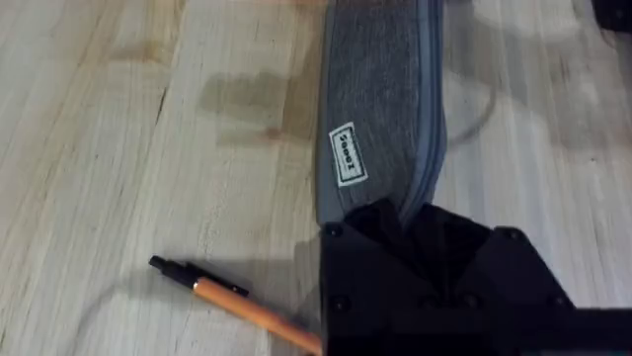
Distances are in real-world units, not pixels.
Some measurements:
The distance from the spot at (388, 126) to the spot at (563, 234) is 18.2 cm.
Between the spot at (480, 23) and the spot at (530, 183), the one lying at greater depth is the spot at (480, 23).
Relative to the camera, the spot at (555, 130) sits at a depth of 30.2 cm.
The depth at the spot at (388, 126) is 19.6 cm.
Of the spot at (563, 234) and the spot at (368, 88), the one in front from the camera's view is the spot at (368, 88).
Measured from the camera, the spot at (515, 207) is 27.5 cm away.
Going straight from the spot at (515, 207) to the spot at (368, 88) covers 15.5 cm.
